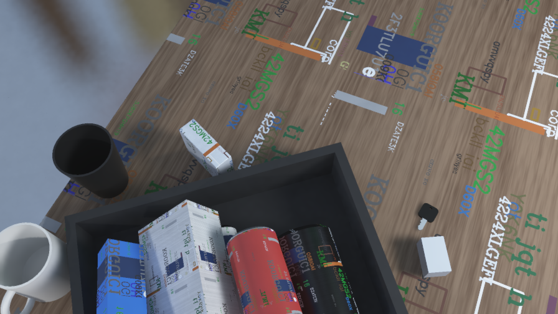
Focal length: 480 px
What depth would a depth sensor at the camera report for the block at (433, 256)? Use cm.

66.0 centimetres

From where the camera sits, does the key at (426, 215) lie nearer than the spot at pixel (21, 25)? True or false?

true

Depth reading at the spot at pixel (296, 126)? Use cm.

79.3 centimetres

Please tell me the depth of the cup at (88, 156) as seen from the camera. Use cm.

72.8 centimetres

What's the depth of the box at (206, 149) in this frame? Use cm.

70.1 centimetres

distance from camera to the spot at pixel (442, 272)? Use cm.

65.5 centimetres

Depth of the spot at pixel (507, 163) from the viewer? Use cm.

75.2 centimetres

Quick one: depth of the spot at pixel (190, 197)? Use cm.

68.0 centimetres

